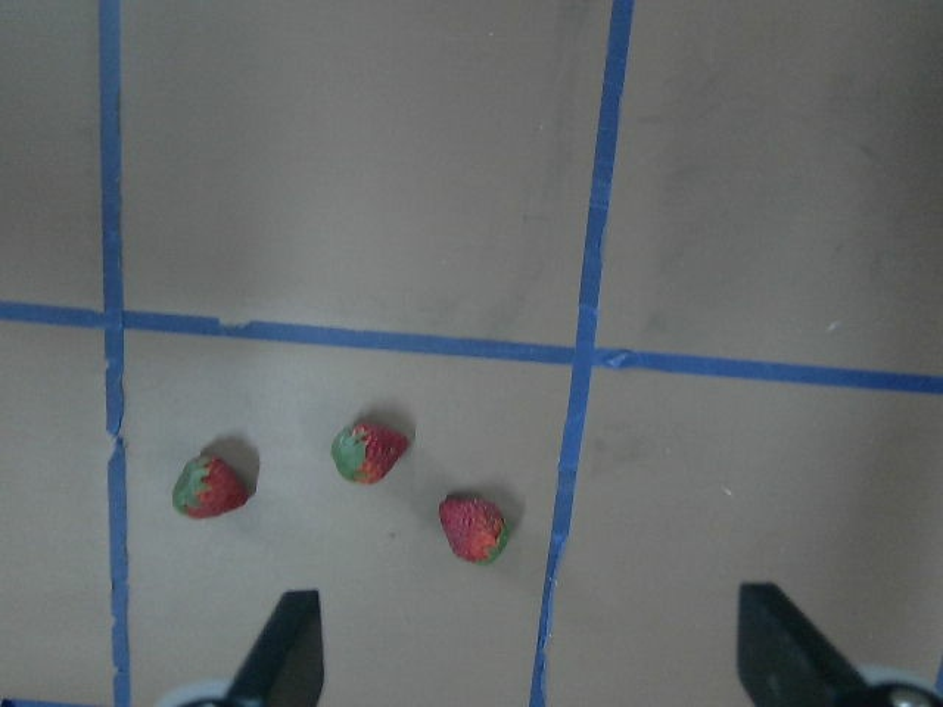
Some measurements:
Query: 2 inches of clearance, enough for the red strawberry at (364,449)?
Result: Yes
